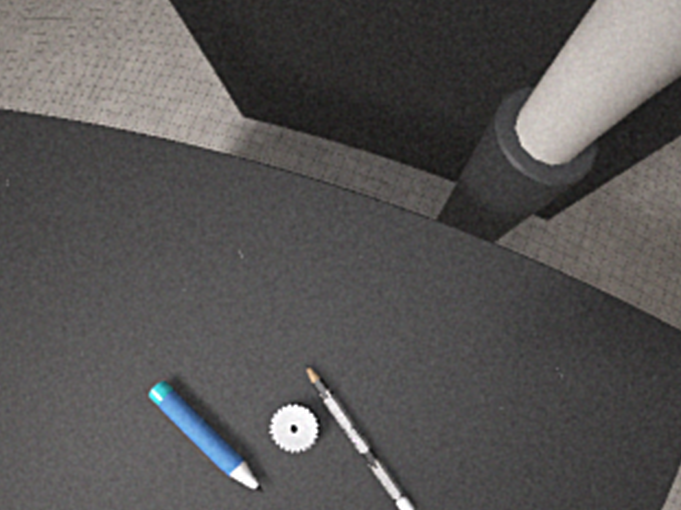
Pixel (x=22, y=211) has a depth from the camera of 0.41 meters.
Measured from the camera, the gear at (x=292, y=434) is 0.34 meters away.
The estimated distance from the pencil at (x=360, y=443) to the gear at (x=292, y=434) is 0.05 meters.
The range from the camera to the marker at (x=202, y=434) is 0.34 meters.
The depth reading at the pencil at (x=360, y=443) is 0.34 meters.
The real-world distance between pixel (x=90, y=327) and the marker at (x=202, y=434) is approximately 0.14 meters.
